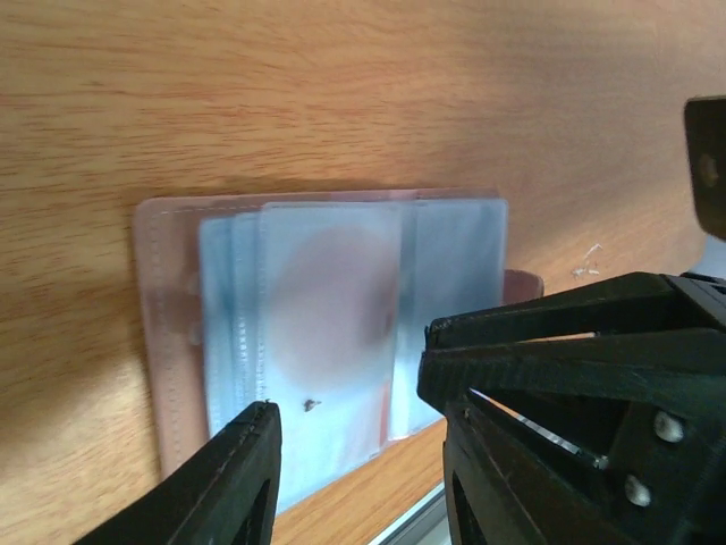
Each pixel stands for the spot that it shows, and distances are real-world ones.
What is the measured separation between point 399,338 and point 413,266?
0.03m

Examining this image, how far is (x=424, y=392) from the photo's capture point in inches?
5.34

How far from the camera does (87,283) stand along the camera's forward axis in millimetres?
101

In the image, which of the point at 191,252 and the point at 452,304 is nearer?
the point at 191,252

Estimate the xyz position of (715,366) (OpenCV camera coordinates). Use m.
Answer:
(0.080, 0.022, 0.099)

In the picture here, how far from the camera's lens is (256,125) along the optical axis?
0.12 metres

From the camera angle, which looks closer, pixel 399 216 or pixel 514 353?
pixel 514 353

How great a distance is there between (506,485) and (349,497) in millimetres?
132

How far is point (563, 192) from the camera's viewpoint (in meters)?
0.26

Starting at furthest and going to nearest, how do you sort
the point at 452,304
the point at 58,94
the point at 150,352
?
the point at 452,304
the point at 150,352
the point at 58,94

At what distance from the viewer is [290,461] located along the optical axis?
138 mm

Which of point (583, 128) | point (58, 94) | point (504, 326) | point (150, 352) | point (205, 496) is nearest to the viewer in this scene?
point (205, 496)

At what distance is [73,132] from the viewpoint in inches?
3.73

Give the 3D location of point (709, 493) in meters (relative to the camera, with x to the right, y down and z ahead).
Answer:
(0.081, 0.052, 0.102)

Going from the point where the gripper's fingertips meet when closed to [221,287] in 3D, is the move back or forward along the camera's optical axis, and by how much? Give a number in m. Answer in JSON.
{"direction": "forward", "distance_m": 0.021}

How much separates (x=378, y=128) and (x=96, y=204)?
3.61 inches

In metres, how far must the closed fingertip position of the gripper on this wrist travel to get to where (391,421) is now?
0.08

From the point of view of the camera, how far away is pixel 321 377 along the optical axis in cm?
14.1

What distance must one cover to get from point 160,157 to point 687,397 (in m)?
0.14

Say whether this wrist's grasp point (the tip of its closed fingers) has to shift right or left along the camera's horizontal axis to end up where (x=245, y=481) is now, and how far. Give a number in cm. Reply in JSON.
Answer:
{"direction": "left", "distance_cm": 2.0}

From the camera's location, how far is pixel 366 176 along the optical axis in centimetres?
15.4

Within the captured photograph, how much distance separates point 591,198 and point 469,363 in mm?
213

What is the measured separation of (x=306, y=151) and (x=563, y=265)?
0.20 metres

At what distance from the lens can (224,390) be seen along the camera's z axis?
12.2cm

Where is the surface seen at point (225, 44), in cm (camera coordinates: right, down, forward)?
(-3.5, -5.8, 11.4)

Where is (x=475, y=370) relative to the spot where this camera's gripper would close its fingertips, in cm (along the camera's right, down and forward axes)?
(3.3, -0.5, 3.1)

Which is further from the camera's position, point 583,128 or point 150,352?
point 583,128
